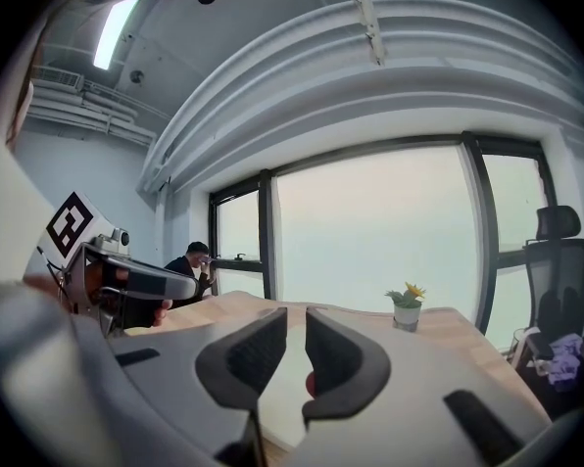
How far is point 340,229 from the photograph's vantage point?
1.079 m

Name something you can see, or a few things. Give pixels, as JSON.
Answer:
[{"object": "pale slab", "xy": [279, 396]}]

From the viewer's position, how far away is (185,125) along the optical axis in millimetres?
898

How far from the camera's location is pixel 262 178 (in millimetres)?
1351

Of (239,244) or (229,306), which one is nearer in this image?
(229,306)

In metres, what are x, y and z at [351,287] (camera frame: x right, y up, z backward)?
(0.438, -0.400, -1.015)

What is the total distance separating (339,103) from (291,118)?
0.352 metres

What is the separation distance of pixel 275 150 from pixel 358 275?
1.117m

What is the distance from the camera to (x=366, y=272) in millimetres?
968

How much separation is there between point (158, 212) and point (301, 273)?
2160 millimetres

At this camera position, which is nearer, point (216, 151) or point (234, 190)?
point (216, 151)

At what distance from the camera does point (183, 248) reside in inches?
64.07

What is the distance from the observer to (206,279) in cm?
128.0

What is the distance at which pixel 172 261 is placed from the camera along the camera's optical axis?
1175mm

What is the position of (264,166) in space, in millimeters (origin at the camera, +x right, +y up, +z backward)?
(-258, 613, -1289)

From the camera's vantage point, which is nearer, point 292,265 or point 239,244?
point 292,265

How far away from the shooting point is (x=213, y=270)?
68.70 inches

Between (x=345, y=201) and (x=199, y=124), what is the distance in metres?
1.308
